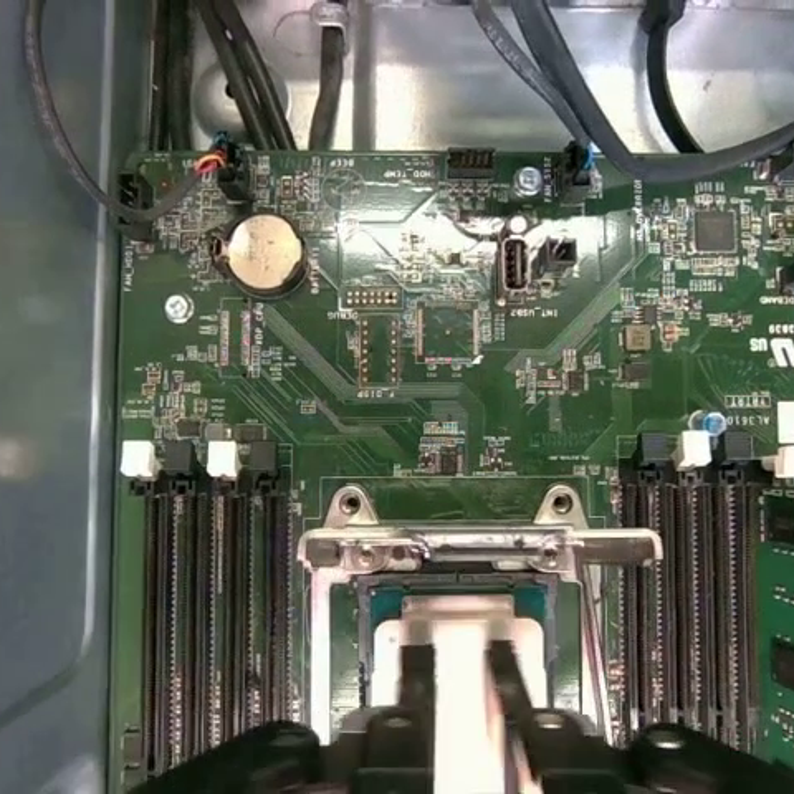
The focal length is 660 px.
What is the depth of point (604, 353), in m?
0.178
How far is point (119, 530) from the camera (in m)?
0.170
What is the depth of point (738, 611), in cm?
16.8
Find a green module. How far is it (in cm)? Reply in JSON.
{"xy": [430, 356], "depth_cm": 17.7}
